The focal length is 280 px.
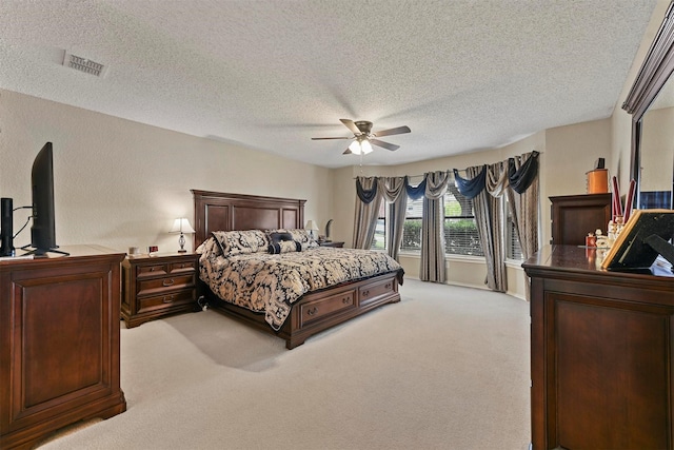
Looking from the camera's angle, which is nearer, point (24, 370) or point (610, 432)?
point (610, 432)

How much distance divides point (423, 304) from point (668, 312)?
3.44 metres

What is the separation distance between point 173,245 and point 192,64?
281 centimetres

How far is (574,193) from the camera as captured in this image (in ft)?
12.7

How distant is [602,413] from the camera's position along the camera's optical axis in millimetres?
1154

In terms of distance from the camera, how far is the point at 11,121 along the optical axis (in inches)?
116

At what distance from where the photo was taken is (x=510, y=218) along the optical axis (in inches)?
195

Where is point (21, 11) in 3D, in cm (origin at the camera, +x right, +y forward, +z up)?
(-202, 181, 137)

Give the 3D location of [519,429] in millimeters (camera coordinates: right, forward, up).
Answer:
(1113, 1724, -1244)

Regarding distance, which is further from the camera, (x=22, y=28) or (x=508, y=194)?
(x=508, y=194)

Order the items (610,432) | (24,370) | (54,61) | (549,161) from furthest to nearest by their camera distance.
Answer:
(549,161)
(54,61)
(24,370)
(610,432)

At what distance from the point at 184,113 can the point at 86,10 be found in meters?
1.72

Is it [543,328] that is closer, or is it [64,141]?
[543,328]

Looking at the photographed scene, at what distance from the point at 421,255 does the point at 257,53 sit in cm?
481

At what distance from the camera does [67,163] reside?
3318 mm

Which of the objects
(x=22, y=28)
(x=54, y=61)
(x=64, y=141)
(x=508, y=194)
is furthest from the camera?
(x=508, y=194)

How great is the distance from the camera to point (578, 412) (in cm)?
121

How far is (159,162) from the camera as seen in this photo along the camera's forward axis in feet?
13.4

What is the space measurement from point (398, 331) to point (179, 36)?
3.40 metres

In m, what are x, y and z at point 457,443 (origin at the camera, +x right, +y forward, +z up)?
(0.69, 1.62, -1.25)

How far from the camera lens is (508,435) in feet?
5.49

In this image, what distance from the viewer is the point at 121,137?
12.2 ft

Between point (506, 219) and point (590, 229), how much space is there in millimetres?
2198
